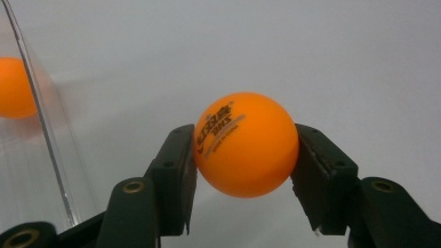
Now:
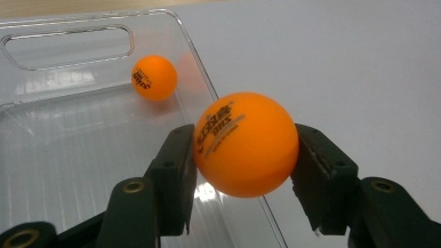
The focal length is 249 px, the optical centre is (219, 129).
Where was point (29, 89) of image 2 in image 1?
out of view
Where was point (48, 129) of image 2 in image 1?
out of view
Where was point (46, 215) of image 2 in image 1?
out of view
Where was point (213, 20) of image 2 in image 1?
[120, 5]
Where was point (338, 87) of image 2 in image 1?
[276, 74]
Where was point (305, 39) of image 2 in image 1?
[237, 19]
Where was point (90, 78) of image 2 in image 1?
out of view
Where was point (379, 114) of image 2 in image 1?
[326, 102]
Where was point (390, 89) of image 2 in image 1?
[338, 71]
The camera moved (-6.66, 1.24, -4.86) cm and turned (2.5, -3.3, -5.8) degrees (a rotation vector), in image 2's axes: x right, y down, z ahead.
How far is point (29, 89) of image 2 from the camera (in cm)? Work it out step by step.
Same point in image 1: out of view, so can't triangulate
Depth ≈ 22.2 cm
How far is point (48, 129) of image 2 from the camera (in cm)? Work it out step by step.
Same point in image 1: out of view, so can't triangulate
Depth ≈ 20.9 cm
